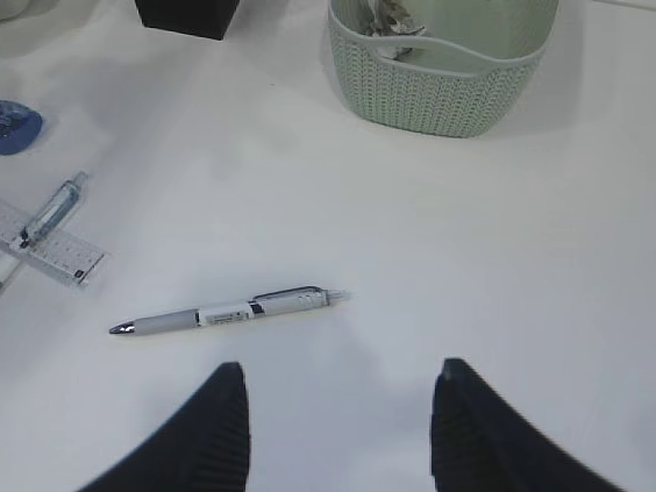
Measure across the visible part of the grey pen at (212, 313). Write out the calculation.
Real size ≈ 14.9 cm
Opposite edges: (109, 331), (343, 292)
Apparent size = √((343 − 109)² + (331 − 292)²) = 237 px
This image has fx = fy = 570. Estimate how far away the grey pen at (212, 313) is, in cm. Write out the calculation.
Depth = focal length × real size / apparent size = 570 × 14.9 / 237 = 35.8 cm
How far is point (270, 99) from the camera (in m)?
0.460
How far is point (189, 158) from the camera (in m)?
0.431
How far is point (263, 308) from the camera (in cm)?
36.7
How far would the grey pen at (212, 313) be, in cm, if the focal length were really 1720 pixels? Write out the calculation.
Depth = focal length × real size / apparent size = 1720 × 14.9 / 237 = 108.1 cm
